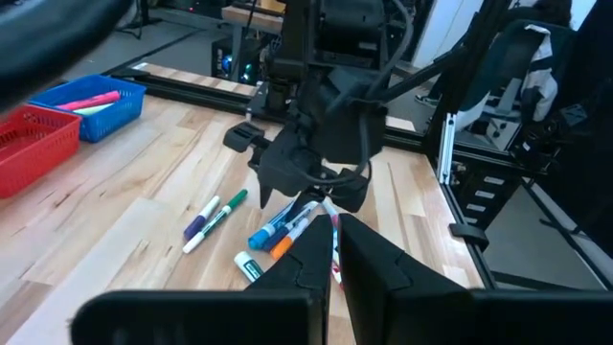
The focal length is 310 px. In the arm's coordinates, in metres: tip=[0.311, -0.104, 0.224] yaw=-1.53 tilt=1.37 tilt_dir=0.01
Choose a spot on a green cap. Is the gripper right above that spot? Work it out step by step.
Green cap: at (239, 197)
Going straight down, the gripper lands: below the picture
Offset right in the picture ≈ -0.078 m
Offset up in the picture ≈ 0.290 m
Picture right, in the arm's axes = (cos(yaw), sin(yaw)) = (cos(-1.53), sin(-1.53)) = (0.041, -0.999)
Picture up, in the arm's axes = (-sin(yaw), cos(yaw)) = (0.999, 0.041)
Move = offset right × picture right + offset up × picture up = -0.078 × (0.041, -0.999) + 0.290 × (0.999, 0.041) = (0.287, 0.090) m
Goal = tip + move = (0.311, -0.104) + (0.287, 0.090) = (0.598, -0.014) m
Distance to move = √(0.287² + 0.090²) = 0.301 m
Lined up (within 0.02 m)? 0.301 ≥ 0.02, so no
